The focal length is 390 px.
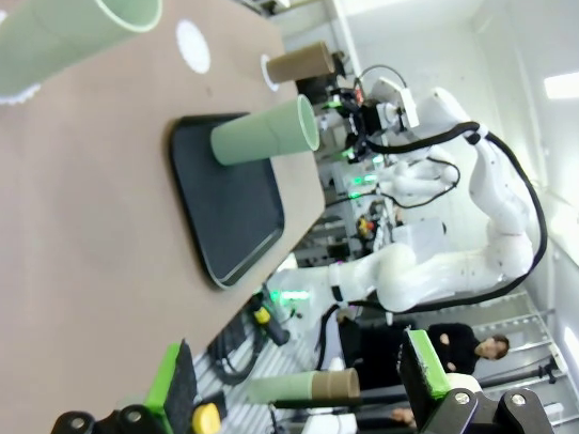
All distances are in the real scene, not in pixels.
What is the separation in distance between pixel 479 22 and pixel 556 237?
2721 millimetres

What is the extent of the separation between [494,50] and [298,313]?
4.434 metres

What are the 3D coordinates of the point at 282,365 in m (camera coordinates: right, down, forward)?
(-0.017, 0.421, 1.058)

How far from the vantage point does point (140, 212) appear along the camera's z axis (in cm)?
43.5

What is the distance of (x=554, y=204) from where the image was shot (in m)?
3.341

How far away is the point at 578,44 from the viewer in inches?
92.24

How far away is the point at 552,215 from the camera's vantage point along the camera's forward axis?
3.428 m

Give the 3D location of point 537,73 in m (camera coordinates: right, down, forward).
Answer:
(2.503, -1.410, 3.151)

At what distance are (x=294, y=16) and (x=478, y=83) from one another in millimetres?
2430

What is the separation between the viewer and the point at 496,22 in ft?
12.078

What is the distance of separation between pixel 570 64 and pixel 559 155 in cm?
93.0

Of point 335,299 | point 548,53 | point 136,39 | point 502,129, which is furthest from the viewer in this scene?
point 502,129

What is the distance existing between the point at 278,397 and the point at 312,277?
376 millimetres

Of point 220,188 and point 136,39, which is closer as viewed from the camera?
point 136,39

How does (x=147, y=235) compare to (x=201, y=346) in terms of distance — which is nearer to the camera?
(x=147, y=235)

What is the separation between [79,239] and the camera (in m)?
0.341

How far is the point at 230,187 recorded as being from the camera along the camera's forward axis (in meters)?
0.646

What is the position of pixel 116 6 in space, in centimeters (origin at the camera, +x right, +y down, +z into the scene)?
(-13.6, -16.8, 25.8)

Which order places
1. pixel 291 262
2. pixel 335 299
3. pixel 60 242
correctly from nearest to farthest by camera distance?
pixel 60 242
pixel 335 299
pixel 291 262

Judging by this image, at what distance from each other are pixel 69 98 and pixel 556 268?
4.460 metres

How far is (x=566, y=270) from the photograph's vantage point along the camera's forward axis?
10.660 ft

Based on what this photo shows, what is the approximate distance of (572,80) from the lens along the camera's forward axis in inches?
101.48

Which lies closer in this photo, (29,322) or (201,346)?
(29,322)
